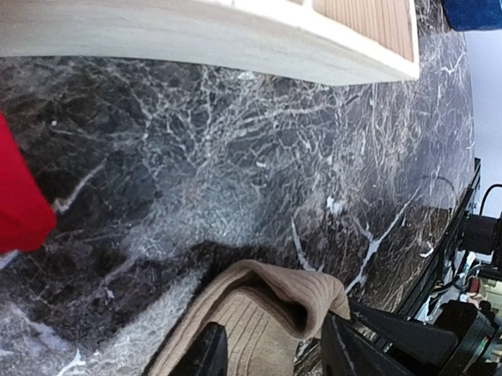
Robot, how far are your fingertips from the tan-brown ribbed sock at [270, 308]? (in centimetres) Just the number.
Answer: 3.0
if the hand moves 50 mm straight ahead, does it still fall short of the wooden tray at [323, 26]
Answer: No.
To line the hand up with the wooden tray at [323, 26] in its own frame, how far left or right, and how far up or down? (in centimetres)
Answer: 1.3 to the right, then 9.2 up
